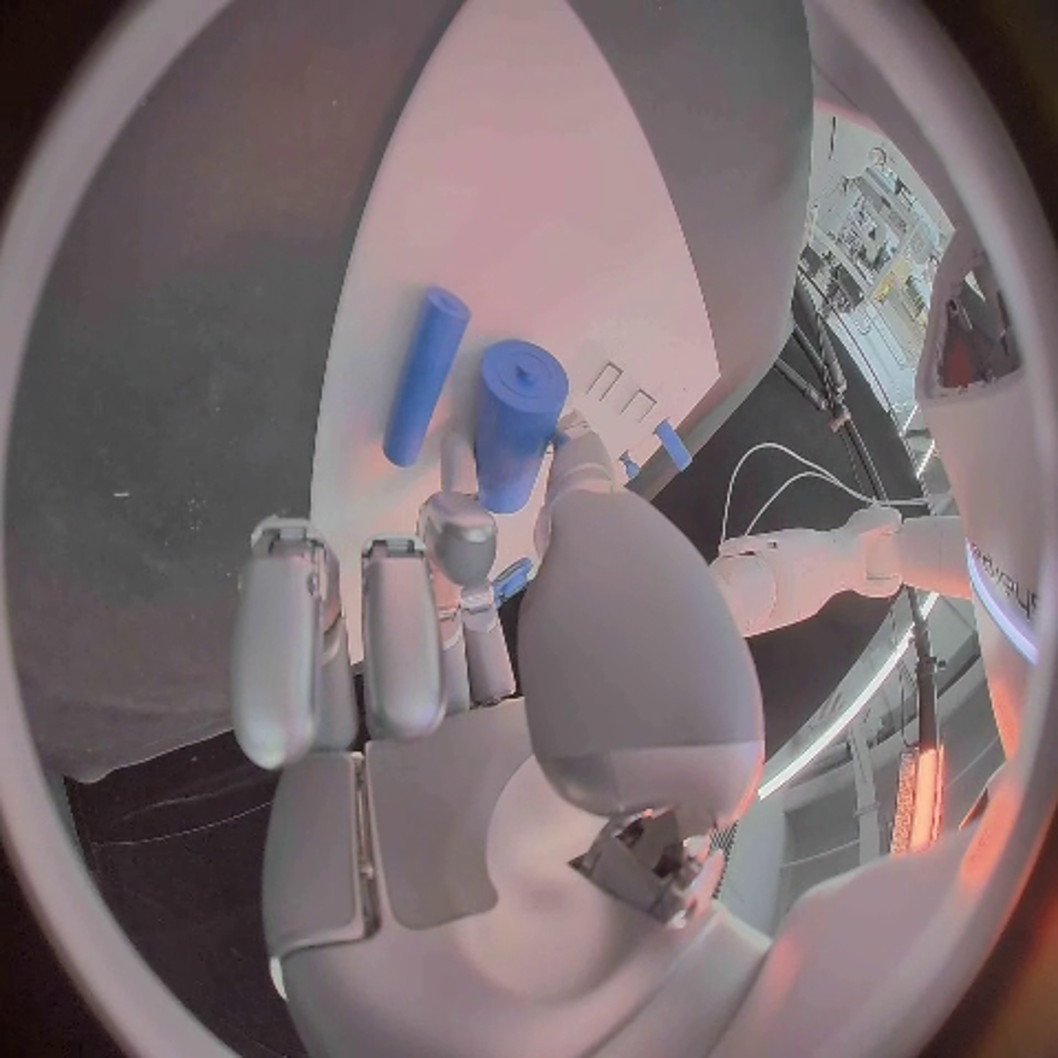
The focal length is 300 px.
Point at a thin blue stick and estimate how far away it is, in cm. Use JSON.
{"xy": [426, 373], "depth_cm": 8.4}
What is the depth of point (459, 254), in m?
0.073
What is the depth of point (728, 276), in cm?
15.8
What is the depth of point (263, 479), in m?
0.086
